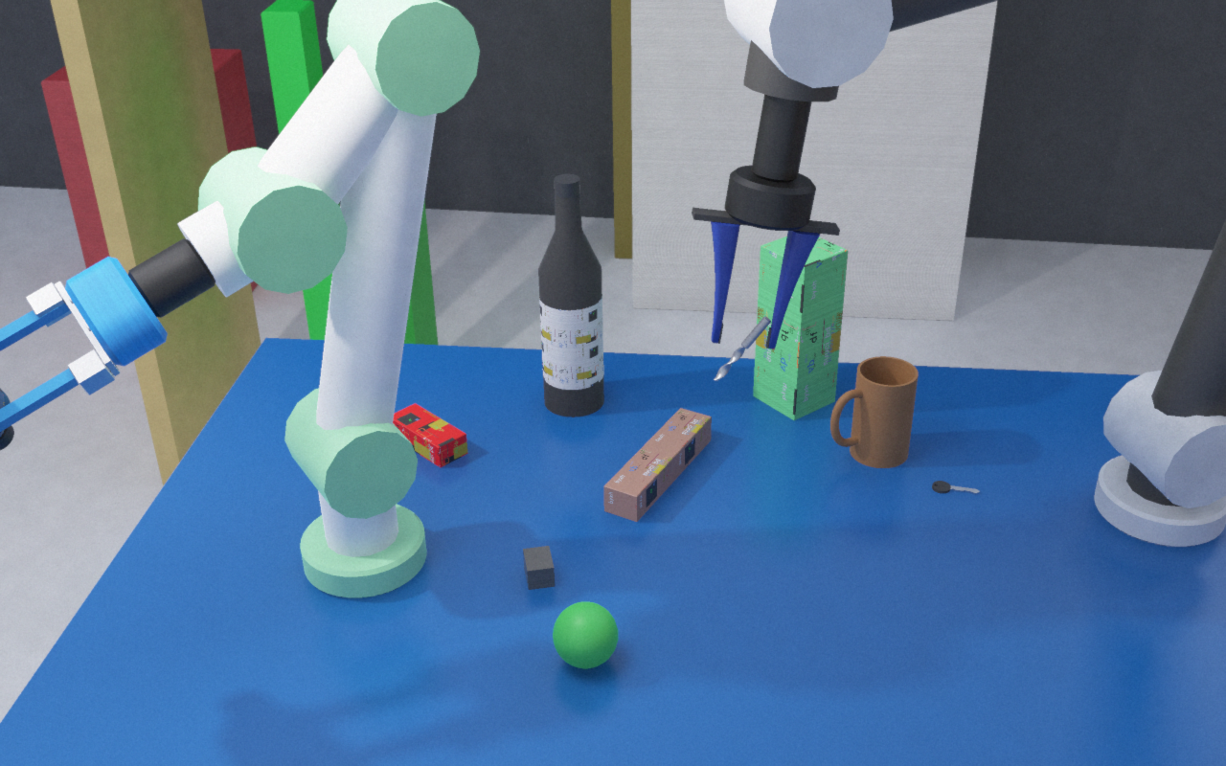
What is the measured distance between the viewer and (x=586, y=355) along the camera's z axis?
1.593 m

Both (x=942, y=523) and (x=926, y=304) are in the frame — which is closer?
(x=942, y=523)

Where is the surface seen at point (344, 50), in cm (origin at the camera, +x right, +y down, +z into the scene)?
(-23.4, -29.0, 114.5)

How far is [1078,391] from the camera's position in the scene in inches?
65.80

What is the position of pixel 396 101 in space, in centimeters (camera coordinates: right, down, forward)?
(-18.6, -24.1, 112.5)

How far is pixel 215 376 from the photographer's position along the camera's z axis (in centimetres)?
299.4

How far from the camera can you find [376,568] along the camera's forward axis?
1.329 m

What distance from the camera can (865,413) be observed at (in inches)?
59.21

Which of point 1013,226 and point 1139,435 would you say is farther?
point 1013,226

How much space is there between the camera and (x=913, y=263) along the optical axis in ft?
11.257

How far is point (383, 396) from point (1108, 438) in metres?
0.787

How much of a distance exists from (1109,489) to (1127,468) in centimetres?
5.1

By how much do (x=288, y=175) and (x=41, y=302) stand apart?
0.236m

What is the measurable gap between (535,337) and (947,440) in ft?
6.519

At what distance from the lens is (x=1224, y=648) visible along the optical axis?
4.144ft

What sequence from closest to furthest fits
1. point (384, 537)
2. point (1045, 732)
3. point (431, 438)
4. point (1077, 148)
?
point (1045, 732) → point (384, 537) → point (431, 438) → point (1077, 148)

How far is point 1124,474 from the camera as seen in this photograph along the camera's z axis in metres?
1.453
